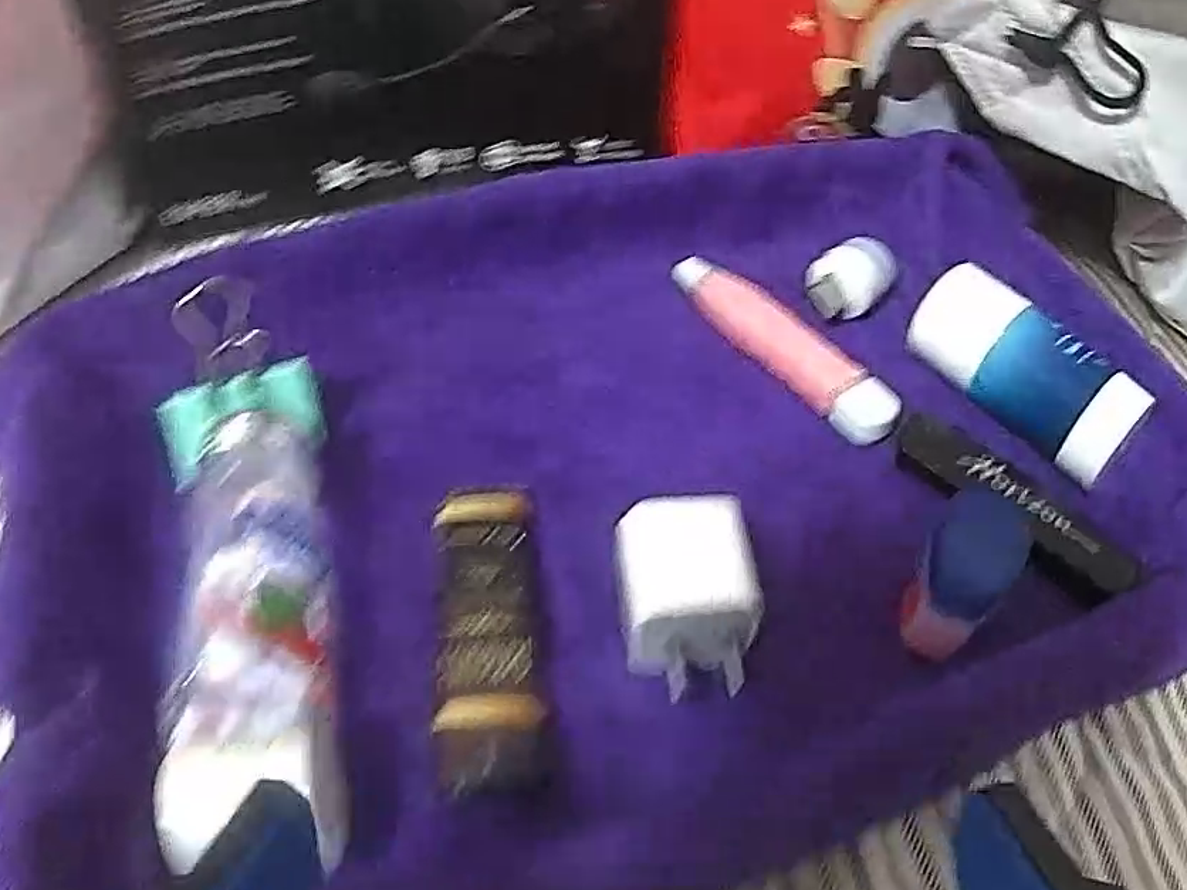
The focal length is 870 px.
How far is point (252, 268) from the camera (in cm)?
23.9
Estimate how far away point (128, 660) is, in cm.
18.2
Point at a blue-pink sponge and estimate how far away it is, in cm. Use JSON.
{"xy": [957, 568], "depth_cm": 17.7}
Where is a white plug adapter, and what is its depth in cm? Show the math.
Location: (687, 582)
Opposite edges: (680, 496), (698, 674)
Apparent size = √((698 - 680)² + (674 - 496)²) = 179 px
Actual size ≈ 3.9 cm
Distance from the camera = focal length · actual size / apparent size = 870 · 3.9 / 179 = 19.0 cm
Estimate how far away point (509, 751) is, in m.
0.17
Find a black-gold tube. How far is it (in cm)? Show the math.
Location: (489, 663)
Opposite edges: (438, 647), (538, 637)
Apparent size = √((538 - 438)² + (647 - 637)²) = 100 px
Actual size ≈ 2.2 cm
Distance from the camera = focal length · actual size / apparent size = 870 · 2.2 / 100 = 19.1 cm
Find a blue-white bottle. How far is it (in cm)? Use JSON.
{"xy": [1028, 362], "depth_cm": 22.7}
